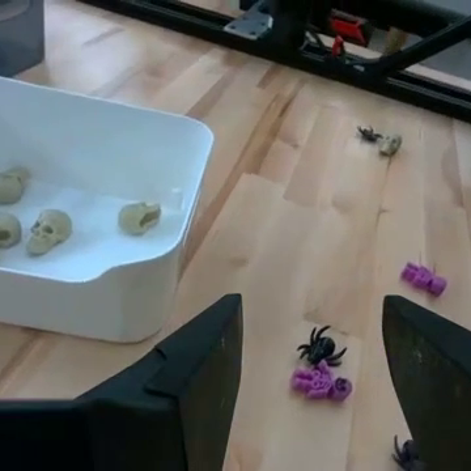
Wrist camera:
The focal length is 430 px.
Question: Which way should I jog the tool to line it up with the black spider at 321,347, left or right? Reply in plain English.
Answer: The black spider at 321,347 is positioned to the gripper's right.

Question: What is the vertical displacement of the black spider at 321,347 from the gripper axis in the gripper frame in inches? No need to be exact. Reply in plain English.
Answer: The TCP, moving up or down in the tool frame to center on the black spider at 321,347, needs to go 4 inches down.

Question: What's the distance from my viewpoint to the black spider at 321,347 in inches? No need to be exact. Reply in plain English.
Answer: The depth of the black spider at 321,347 is 11 inches.

